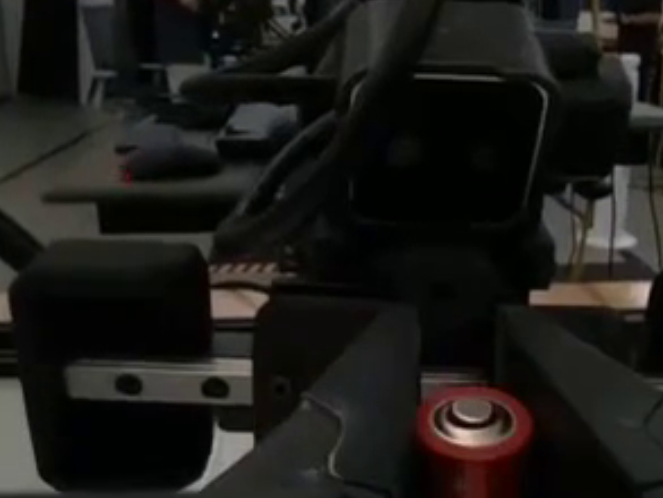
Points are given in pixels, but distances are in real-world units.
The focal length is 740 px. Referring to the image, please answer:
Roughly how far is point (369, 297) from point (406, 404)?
0.10 metres

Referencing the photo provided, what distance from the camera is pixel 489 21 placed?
0.578 ft

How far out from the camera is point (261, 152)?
103.8cm

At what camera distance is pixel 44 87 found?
227.47 inches

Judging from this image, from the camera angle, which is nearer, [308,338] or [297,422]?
[297,422]

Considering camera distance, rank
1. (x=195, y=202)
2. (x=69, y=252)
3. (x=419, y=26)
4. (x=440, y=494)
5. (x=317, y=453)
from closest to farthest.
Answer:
(x=317, y=453)
(x=440, y=494)
(x=419, y=26)
(x=69, y=252)
(x=195, y=202)

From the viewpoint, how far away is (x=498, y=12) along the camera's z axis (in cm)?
18.0

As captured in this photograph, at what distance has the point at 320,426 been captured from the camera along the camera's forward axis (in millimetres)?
69

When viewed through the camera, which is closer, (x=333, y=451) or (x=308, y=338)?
(x=333, y=451)

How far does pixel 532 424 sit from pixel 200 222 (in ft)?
2.77

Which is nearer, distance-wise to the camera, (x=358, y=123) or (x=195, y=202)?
(x=358, y=123)

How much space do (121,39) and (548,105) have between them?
5.71 meters

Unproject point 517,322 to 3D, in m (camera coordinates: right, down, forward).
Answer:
(0.025, 0.010, 0.098)

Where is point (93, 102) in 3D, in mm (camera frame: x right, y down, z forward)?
(-1790, -1110, 5656)

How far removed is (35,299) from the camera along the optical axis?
0.17 m

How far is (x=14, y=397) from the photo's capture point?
543mm

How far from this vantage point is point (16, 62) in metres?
5.85

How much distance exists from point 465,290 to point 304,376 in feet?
0.15

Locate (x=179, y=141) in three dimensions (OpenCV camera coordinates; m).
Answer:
(-0.213, -0.153, 1.054)

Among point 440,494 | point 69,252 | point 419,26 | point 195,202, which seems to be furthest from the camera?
point 195,202

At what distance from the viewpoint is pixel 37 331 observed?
0.17 metres

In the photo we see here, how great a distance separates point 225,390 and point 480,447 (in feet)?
0.31

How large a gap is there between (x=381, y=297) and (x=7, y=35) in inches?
251.01
